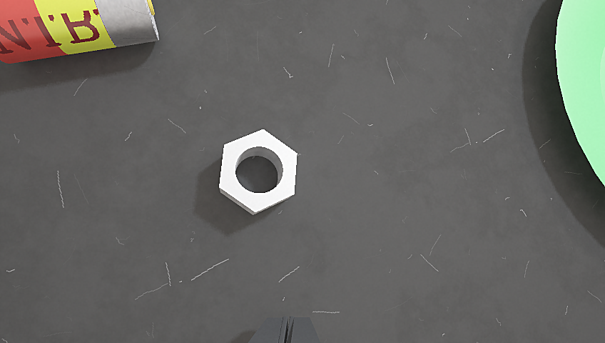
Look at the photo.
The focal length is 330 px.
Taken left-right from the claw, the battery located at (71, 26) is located 8.5 centimetres left.
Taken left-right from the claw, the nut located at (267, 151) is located 1.1 centimetres left.
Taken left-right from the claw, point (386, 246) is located 4.7 centimetres right.
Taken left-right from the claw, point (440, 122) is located 8.3 centimetres right.
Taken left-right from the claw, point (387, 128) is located 5.1 centimetres right.
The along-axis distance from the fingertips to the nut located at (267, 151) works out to 1.3 centimetres.
